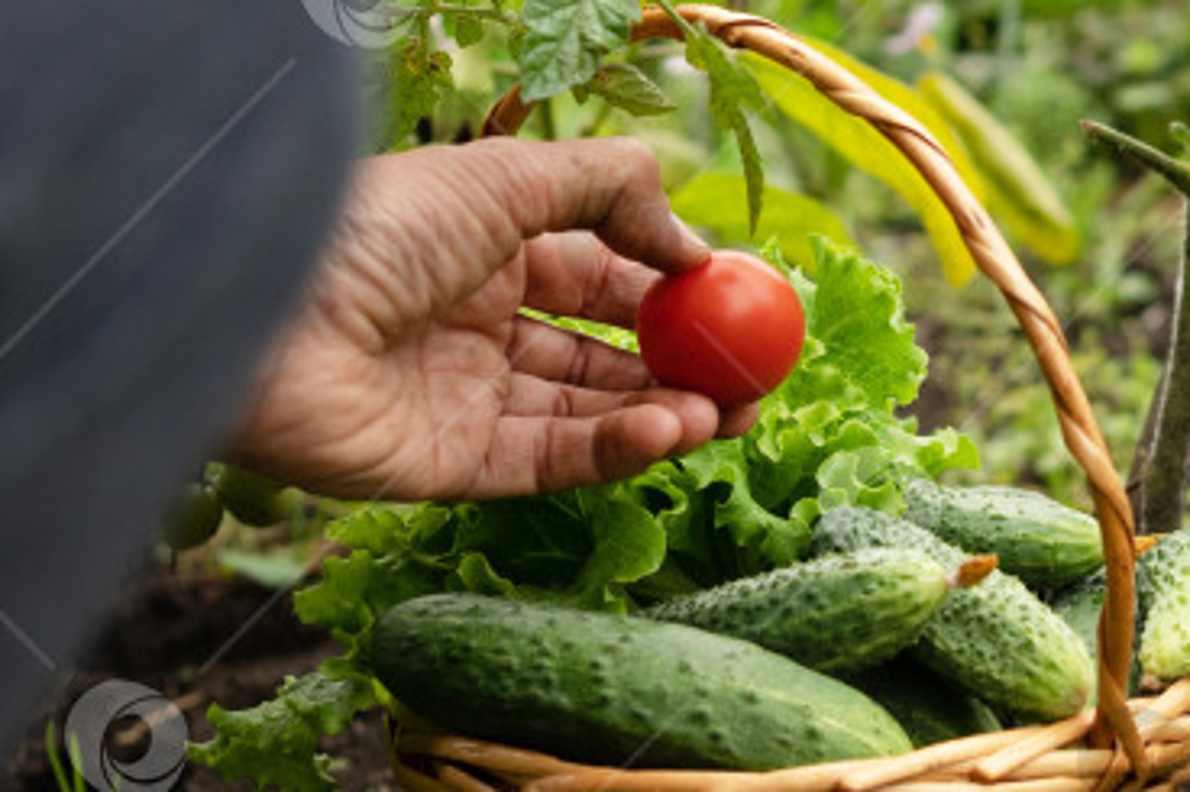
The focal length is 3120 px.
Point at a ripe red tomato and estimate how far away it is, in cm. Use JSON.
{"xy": [722, 328], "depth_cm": 95.1}
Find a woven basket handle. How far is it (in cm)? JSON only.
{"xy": [1007, 282], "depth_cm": 90.3}
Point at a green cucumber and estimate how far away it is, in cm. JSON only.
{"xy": [616, 690], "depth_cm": 89.7}
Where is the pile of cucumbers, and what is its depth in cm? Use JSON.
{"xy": [822, 644], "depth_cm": 93.4}
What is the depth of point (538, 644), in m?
0.903
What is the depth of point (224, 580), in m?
1.322
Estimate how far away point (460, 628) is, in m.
0.908
